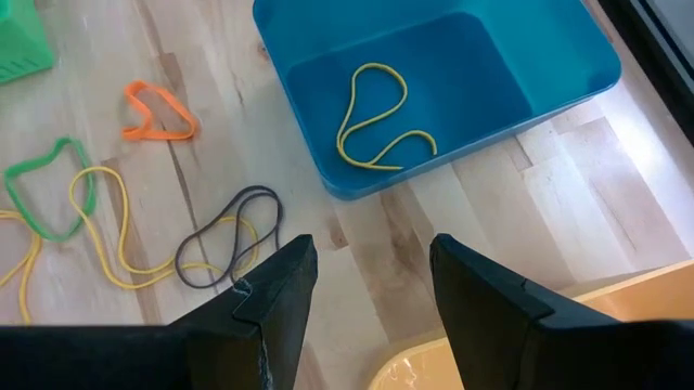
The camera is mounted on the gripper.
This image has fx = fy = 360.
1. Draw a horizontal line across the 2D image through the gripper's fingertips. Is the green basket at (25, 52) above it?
yes
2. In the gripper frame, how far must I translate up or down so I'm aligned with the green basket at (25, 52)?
6.0 centimeters up
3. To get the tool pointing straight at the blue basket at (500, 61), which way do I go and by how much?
10.8 centimeters right, 5.5 centimeters up
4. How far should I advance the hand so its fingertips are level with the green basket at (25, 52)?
about 14.2 centimeters
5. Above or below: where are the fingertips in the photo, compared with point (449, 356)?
above
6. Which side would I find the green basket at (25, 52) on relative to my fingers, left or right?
left
